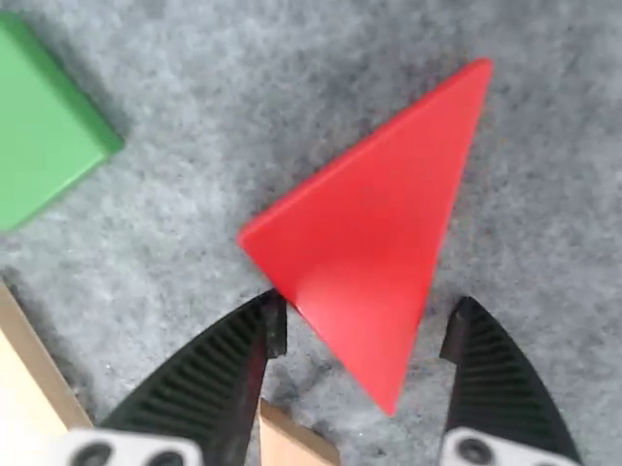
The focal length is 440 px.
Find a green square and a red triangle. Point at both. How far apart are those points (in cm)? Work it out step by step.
Green square: pixel (54, 136), depth ≈ 10.0 cm
Red triangle: pixel (346, 247), depth ≈ 11.2 cm
Difference across the image ≈ 7.2 cm
Depth difference = 11.2 - 10.0 = 1.2 cm
Straight-line distance = sqrt(difference across the image^2 + depth difference^2) = sqrt(7.2^2 + 1.2^2) = 7.3 cm
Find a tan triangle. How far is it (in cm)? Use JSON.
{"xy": [290, 444], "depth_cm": 13.5}
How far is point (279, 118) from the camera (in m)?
0.11
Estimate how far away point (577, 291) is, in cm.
12.2
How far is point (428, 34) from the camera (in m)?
0.10
